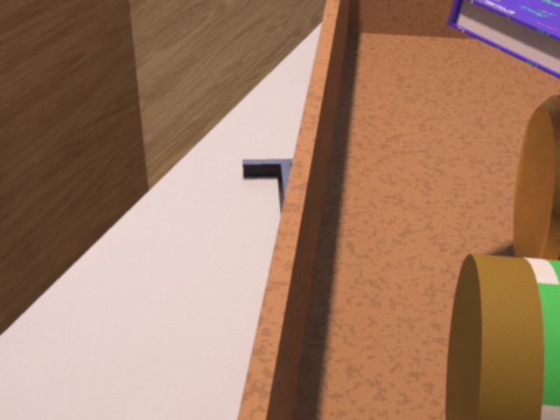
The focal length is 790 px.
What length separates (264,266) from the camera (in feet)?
1.059

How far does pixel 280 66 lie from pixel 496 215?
18.3 centimetres

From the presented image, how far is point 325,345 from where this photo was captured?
0.282 m

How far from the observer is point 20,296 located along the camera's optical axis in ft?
2.870

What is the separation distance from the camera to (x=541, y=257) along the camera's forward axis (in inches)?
10.76

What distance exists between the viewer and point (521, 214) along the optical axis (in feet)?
1.019

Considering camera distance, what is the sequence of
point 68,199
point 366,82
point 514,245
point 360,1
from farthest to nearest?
point 68,199
point 360,1
point 366,82
point 514,245

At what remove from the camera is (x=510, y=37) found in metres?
0.252

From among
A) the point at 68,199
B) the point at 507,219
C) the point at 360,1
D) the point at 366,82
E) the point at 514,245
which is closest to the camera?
the point at 514,245

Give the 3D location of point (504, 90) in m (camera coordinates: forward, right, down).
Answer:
(0.448, 0.127, -0.067)

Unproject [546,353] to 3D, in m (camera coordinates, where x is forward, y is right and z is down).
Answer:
(0.195, 0.065, 0.035)

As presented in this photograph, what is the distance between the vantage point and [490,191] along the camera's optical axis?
1.195 ft

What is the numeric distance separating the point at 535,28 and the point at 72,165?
0.736 meters

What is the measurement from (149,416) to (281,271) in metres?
0.088

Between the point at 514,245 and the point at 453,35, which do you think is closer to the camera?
the point at 514,245

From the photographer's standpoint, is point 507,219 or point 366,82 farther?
point 366,82

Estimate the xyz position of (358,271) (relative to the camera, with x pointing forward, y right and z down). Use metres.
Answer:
(0.316, 0.031, 0.025)

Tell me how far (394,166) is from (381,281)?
0.283ft

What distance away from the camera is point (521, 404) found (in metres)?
0.193

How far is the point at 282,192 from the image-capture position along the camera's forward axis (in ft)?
1.167

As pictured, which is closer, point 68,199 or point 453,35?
point 453,35

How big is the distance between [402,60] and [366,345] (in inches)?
9.64

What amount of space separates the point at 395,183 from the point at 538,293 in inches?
6.63
